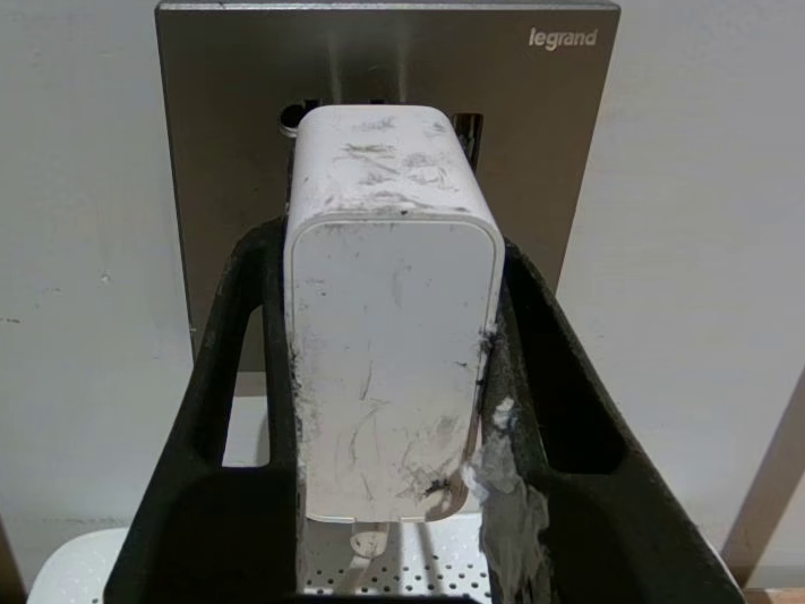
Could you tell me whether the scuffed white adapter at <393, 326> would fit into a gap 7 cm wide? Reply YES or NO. YES
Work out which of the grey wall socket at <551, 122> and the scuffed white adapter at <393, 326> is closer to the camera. Pretty sure it's the scuffed white adapter.
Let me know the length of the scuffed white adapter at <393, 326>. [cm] Looks like 7.3 cm.
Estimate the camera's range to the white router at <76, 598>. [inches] Its depth is about 8.5 in.
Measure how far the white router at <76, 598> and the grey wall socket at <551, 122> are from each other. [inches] Around 7.4 in.
